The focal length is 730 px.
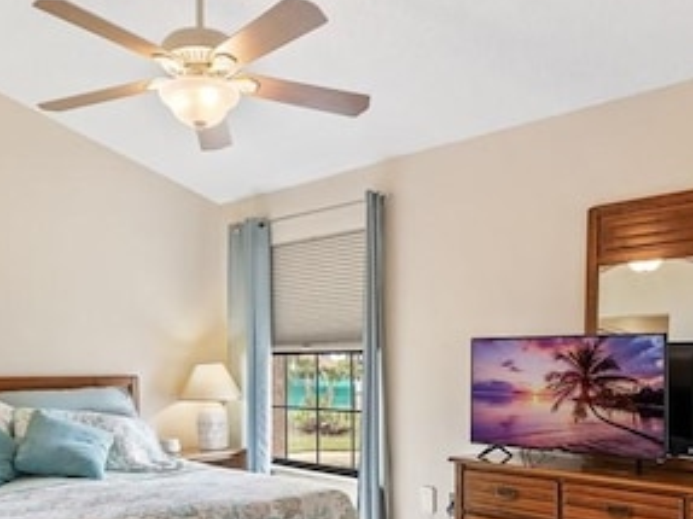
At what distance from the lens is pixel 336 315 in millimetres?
4797

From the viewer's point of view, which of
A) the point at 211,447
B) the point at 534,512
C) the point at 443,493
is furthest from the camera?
the point at 211,447

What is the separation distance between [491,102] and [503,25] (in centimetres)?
63

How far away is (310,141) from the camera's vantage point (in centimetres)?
450

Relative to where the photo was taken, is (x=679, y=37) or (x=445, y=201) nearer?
(x=679, y=37)

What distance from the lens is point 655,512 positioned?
2.82m

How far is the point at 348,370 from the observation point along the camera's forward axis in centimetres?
482

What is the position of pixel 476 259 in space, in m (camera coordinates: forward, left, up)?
(4.09, -0.70, -0.02)

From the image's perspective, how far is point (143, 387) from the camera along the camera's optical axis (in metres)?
5.05

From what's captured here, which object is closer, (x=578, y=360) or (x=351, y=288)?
(x=578, y=360)

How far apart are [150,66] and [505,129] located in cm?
189

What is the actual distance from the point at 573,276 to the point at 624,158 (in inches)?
23.1

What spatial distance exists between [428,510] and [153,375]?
221 centimetres

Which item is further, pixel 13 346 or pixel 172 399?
pixel 172 399

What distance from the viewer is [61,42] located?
12.6ft

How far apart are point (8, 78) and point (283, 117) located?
164cm

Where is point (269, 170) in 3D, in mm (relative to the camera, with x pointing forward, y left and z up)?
(4982, 528, 575)

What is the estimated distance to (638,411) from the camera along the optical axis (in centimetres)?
308

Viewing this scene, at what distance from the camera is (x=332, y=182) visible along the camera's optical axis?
4886 mm

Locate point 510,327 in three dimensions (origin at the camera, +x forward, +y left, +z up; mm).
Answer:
(3901, -858, -372)

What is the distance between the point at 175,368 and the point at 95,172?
1478 mm

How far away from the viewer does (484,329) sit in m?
4.00

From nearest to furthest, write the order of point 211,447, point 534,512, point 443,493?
point 534,512 < point 443,493 < point 211,447
